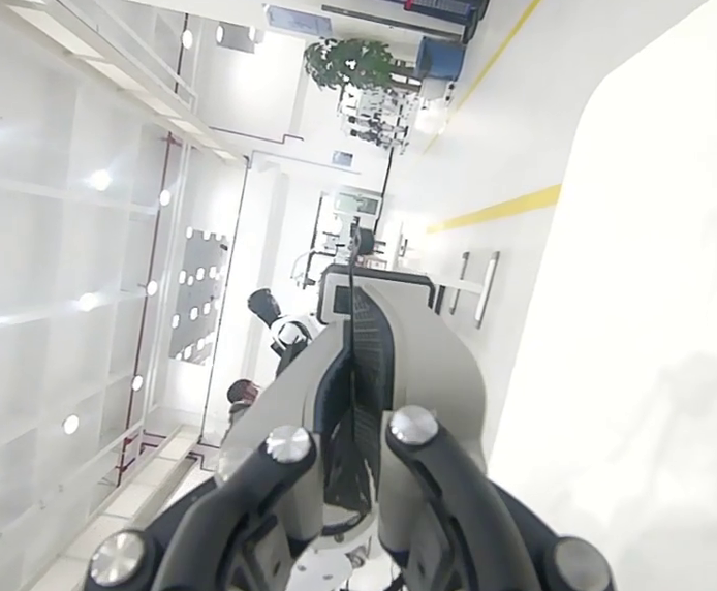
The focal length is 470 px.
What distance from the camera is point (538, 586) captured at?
0.214ft

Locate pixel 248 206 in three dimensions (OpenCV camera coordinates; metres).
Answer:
(-1.701, -1.345, 7.108)

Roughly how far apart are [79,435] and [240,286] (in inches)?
117.44

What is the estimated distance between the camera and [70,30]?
182.15 inches

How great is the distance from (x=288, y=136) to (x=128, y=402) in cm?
462.8

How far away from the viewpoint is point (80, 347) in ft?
18.81

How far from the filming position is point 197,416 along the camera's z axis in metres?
7.18

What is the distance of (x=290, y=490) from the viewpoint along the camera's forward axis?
7.9 cm

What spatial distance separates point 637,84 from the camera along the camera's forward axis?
0.47m

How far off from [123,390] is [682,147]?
294.62 inches

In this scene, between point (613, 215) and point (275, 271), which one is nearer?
point (613, 215)

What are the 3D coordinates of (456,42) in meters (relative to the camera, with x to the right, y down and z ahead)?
(0.968, -2.509, 4.732)

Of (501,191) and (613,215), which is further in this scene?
(501,191)

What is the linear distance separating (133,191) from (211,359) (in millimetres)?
2758

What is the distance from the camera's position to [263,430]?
9.2 cm

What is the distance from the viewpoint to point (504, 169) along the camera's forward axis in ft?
9.95
